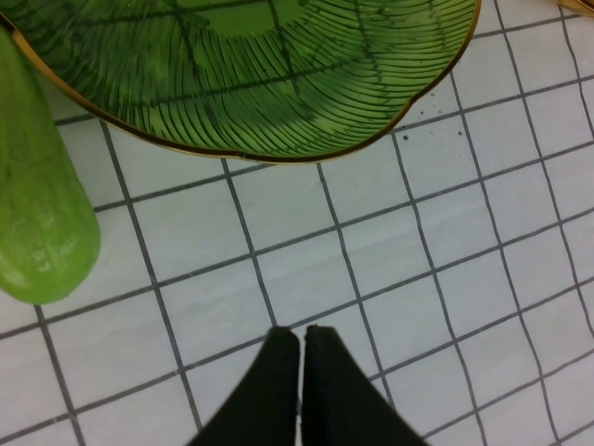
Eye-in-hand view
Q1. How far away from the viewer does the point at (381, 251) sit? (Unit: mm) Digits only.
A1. 298

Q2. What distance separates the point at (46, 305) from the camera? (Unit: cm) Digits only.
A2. 23.2

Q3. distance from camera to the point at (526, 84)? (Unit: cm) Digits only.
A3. 34.9

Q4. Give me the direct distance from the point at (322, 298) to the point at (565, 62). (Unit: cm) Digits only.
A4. 22.8

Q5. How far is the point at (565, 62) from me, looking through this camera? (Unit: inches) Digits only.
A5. 14.3

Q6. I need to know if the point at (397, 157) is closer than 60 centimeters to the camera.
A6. Yep.

